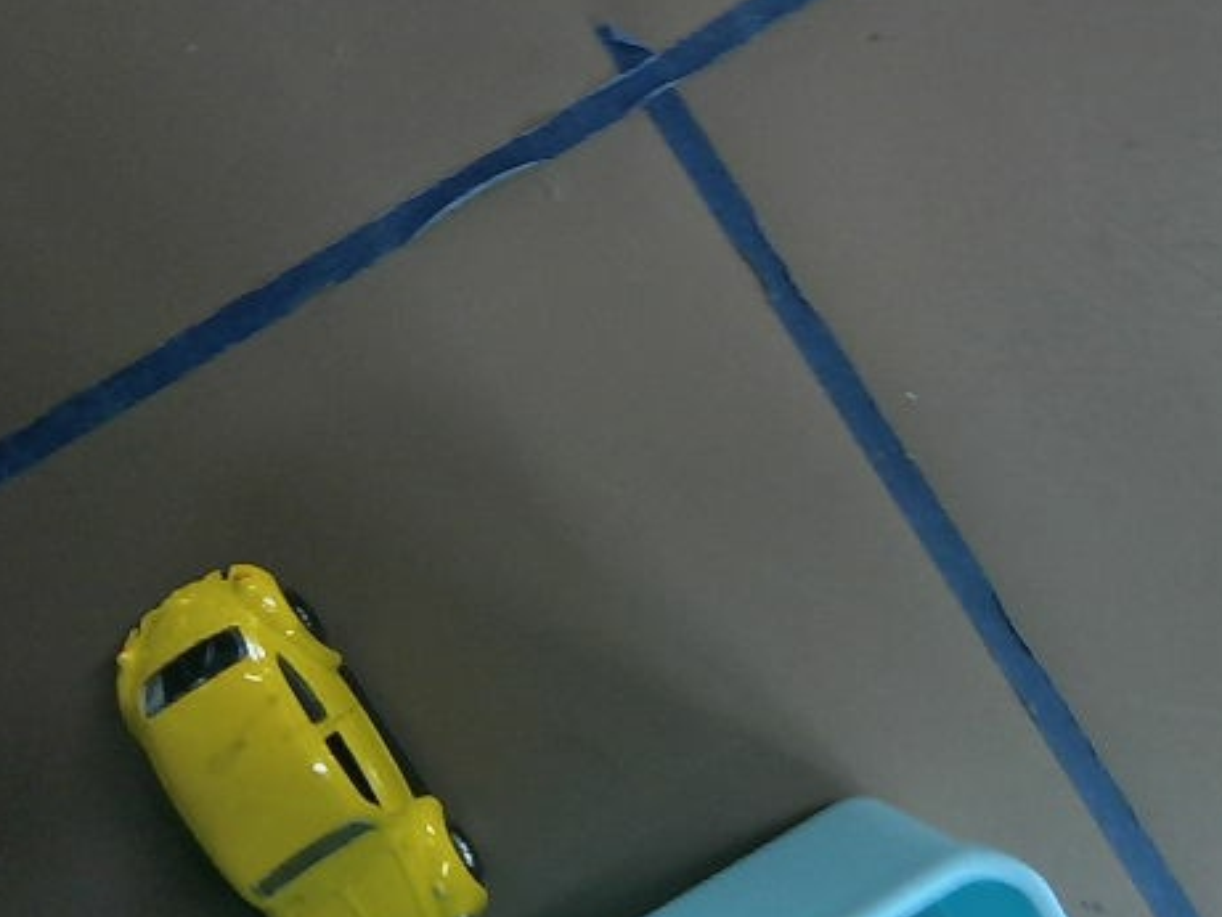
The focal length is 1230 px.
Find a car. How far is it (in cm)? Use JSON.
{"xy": [250, 719], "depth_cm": 27.1}
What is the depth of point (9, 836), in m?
0.305
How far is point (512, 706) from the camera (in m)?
0.314
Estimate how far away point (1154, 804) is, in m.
0.325
